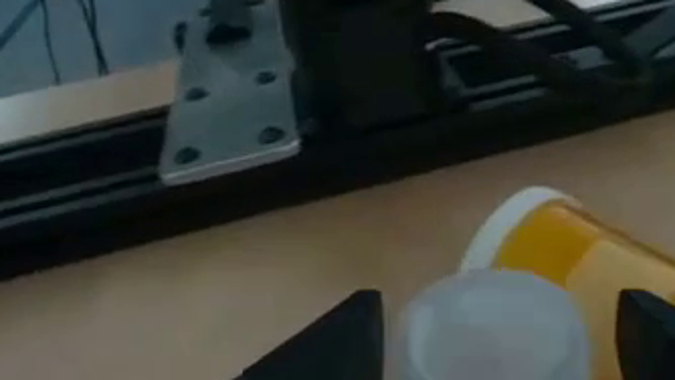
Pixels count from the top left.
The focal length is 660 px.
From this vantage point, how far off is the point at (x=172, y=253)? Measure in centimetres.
22.2 cm

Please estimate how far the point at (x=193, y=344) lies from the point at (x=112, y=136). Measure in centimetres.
11.1 cm

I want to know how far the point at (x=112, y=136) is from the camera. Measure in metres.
0.265 m

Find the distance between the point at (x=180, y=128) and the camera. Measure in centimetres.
25.3 cm

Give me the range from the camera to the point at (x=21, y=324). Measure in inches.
8.3 in

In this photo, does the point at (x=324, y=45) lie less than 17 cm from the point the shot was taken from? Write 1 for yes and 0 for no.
0

